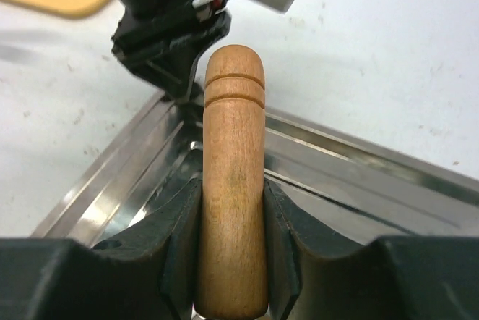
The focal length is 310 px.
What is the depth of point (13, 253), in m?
0.032
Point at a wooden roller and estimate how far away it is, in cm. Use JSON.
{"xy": [230, 299], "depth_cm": 10.6}
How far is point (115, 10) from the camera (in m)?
0.443
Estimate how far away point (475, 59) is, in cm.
35.9
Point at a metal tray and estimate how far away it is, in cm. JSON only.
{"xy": [375, 192], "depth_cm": 26.8}
